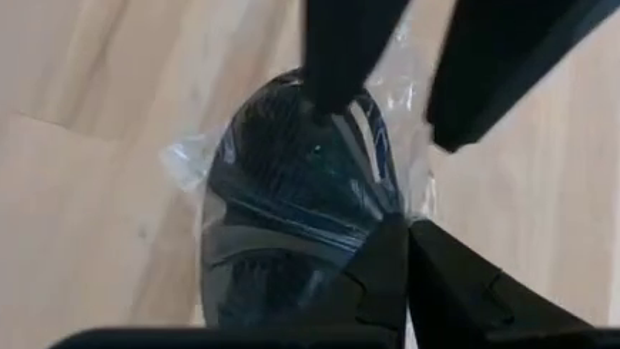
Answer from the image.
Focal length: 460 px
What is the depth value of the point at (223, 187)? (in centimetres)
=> 14.9 centimetres from the camera.
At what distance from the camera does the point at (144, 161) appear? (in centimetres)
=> It's about 21.1 centimetres away.
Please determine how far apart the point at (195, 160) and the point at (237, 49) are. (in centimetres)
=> Estimated: 5.9 centimetres.
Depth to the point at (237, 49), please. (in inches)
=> Estimated at 9.0 inches.
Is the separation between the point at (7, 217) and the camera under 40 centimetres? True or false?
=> true
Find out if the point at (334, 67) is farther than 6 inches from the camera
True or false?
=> false
